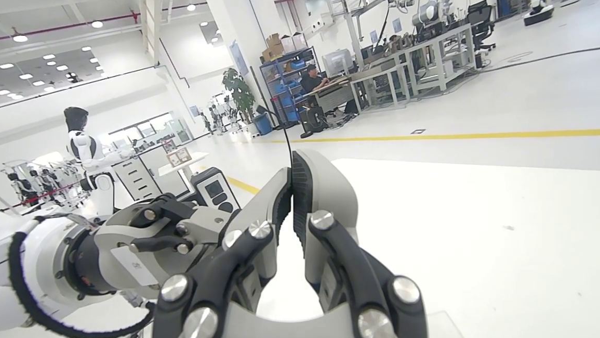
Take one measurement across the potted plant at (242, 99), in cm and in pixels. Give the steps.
Actual size ≈ 121.3 cm
Edge pixels: (226, 70), (252, 115)
Apparent size = √((252 − 226)² + (115 − 70)²) = 52 px
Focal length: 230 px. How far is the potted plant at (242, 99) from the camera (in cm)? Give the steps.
Distance = focal length × actual size ÷ apparent size = 230 × 121.3 ÷ 52 = 536.5 cm
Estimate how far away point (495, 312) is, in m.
0.242
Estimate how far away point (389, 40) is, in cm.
401.5
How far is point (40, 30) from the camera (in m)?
5.239
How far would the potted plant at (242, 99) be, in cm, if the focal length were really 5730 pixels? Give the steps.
Distance = focal length × actual size ÷ apparent size = 5730 × 121.3 ÷ 52 = 13366.3 cm
